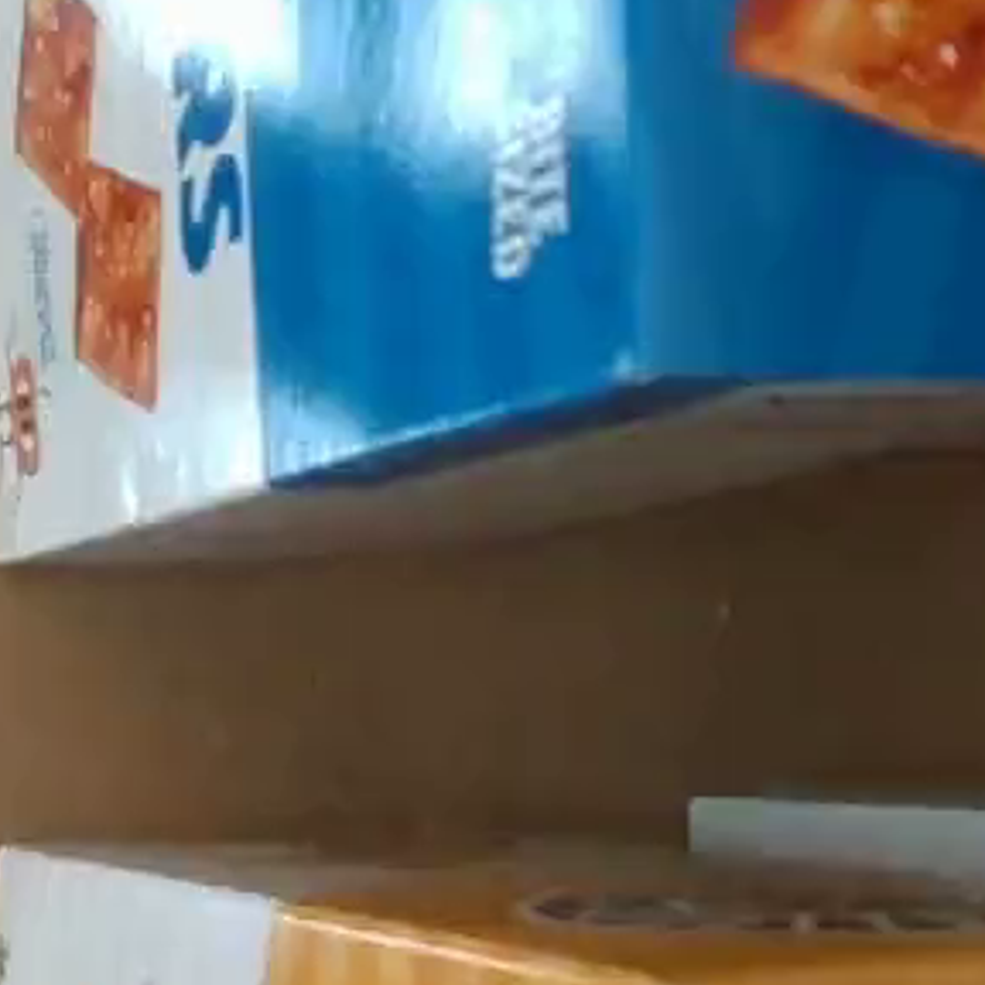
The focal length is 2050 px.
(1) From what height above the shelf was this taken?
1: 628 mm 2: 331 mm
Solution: 2
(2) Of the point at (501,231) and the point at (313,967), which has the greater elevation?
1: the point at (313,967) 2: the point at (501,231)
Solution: 2
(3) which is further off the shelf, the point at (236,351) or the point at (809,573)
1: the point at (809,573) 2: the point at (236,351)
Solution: 2
